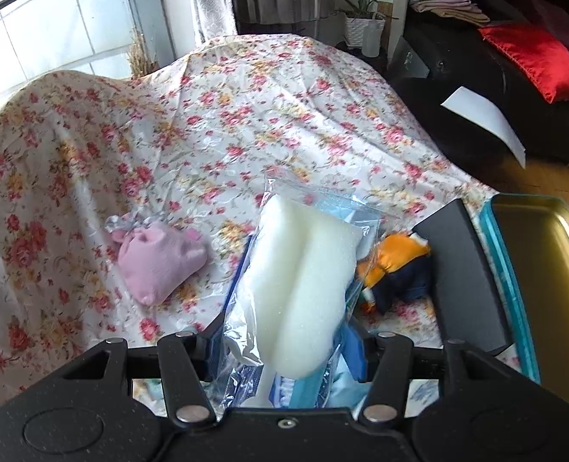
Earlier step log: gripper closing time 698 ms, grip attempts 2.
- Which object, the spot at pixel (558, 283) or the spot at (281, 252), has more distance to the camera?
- the spot at pixel (558, 283)
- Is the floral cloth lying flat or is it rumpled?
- Rumpled, with raised folds
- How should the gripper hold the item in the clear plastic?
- Grip it gently around its sides so the soft item isn't crushed and the thin plastic doesn't tear.
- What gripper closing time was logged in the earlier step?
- 698 ms
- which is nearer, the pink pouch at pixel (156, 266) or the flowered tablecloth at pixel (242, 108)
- the pink pouch
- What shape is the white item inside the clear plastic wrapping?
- A long block with rounded edges
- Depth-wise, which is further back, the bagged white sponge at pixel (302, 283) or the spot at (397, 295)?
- the spot at (397, 295)
